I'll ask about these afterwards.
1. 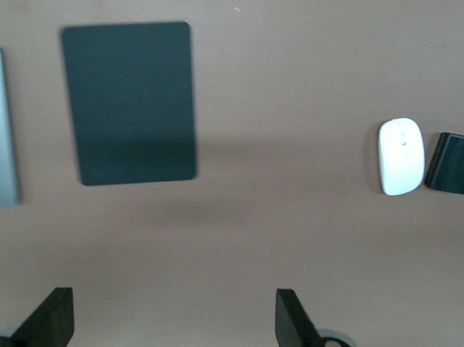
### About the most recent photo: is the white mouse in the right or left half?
right

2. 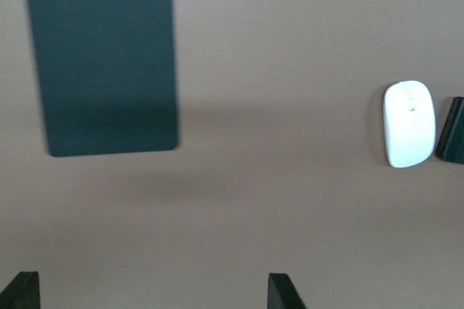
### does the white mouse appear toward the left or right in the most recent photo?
right

